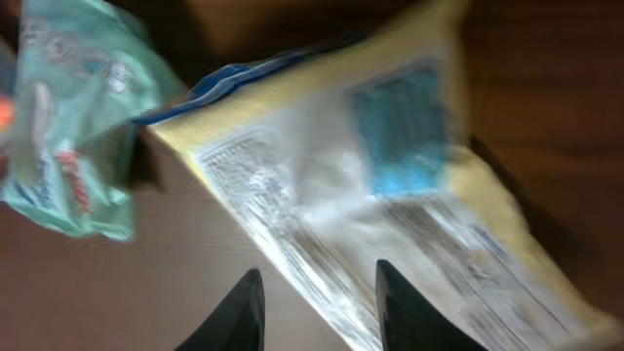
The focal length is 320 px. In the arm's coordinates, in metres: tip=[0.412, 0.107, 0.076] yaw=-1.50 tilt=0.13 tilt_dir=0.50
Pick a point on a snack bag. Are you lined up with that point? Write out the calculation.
Snack bag: pixel (328, 152)
Going straight down, the gripper lands at: (316, 210)
Error right in the picture ≈ 0.005 m
Error up in the picture ≈ 0.029 m
Picture right, in the arm's axes = (cos(yaw), sin(yaw)) = (cos(-1.50), sin(-1.50)) = (0.071, -0.997)
Picture up, in the arm's axes = (-sin(yaw), cos(yaw)) = (0.997, 0.071)
Move = error right × picture right + error up × picture up = 0.005 × (0.071, -0.997) + 0.029 × (0.997, 0.071) = (0.029, -0.003) m
Goal = tip + move = (0.412, 0.107) + (0.029, -0.003) = (0.441, 0.104) m
Length of the move = √(0.029² + (-0.003)²) = 0.029 m
Lined up (within 0.02 m)? 0.029 ≥ 0.02, so no
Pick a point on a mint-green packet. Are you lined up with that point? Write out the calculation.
Mint-green packet: pixel (94, 77)
Going straight down, the gripper lands at: (316, 210)
Error right in the picture ≈ -0.089 m
Error up in the picture ≈ 0.061 m
Picture right, in the arm's axes = (cos(yaw), sin(yaw)) = (cos(-1.50), sin(-1.50)) = (0.071, -0.997)
Picture up, in the arm's axes = (-sin(yaw), cos(yaw)) = (0.997, 0.071)
Move = error right × picture right + error up × picture up = -0.089 × (0.071, -0.997) + 0.061 × (0.997, 0.071) = (0.054, 0.093) m
Goal = tip + move = (0.412, 0.107) + (0.054, 0.093) = (0.466, 0.200) m
Length of the move = √(0.054² + 0.093²) = 0.108 m
Lined up (within 0.02 m)? 0.108 ≥ 0.02, so no
